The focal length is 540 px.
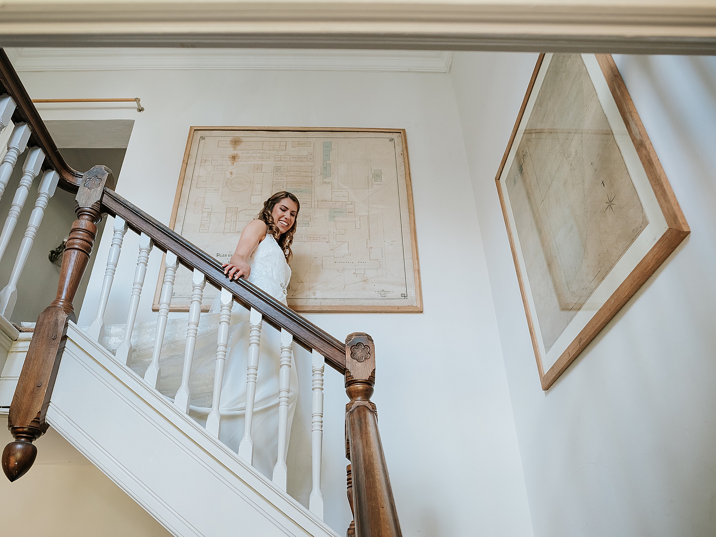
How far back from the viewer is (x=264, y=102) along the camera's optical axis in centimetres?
416

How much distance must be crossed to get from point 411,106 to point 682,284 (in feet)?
9.86

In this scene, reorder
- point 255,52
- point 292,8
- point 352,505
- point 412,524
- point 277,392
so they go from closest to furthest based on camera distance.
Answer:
point 292,8 < point 352,505 < point 277,392 < point 412,524 < point 255,52

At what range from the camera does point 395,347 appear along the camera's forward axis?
317 cm

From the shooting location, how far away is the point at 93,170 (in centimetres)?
228

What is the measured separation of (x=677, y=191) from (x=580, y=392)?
0.92 metres

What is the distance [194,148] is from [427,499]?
278cm

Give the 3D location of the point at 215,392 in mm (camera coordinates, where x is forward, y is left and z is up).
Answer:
(1877, 500, -432)

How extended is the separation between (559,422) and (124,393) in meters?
1.77

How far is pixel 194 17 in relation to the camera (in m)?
0.68

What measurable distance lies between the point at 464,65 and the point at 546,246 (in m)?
2.08

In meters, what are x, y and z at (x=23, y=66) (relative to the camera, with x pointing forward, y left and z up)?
(4.29, 2.70, 1.63)

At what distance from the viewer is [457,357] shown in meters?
3.16

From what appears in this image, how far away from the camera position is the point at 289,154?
3.86 m

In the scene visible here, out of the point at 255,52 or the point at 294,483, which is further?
the point at 255,52

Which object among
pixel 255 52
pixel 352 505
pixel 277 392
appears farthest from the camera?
pixel 255 52

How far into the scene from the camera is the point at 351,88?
168 inches

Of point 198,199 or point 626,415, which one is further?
point 198,199

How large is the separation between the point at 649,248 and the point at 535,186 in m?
1.00

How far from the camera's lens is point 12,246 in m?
4.60

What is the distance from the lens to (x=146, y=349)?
2390 millimetres

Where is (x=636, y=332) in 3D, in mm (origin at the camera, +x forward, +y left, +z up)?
(1752, -887, -204)

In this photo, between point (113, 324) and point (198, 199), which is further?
point (198, 199)
